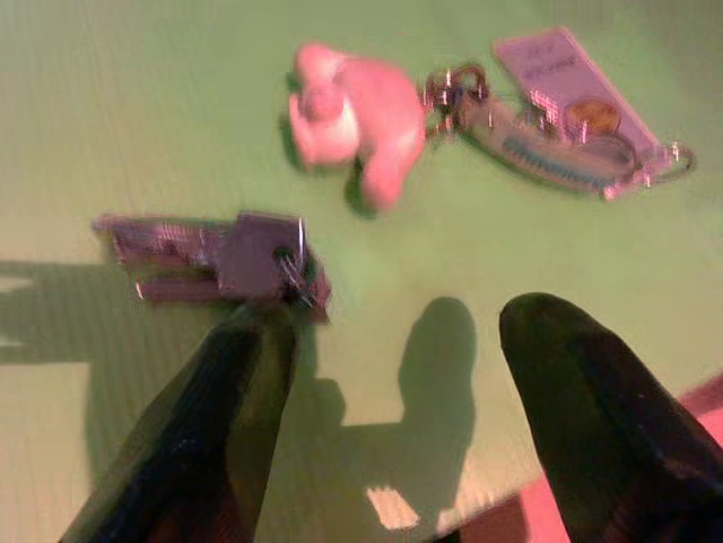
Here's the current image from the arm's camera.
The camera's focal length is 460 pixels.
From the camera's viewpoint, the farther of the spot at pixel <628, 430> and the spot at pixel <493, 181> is the spot at pixel <493, 181>.
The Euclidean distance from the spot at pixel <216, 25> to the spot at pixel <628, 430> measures 16 centimetres.
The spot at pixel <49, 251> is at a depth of 10 centimetres.
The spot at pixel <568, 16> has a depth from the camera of 21 centimetres.
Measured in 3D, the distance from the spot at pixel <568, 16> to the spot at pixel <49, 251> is 23 centimetres.
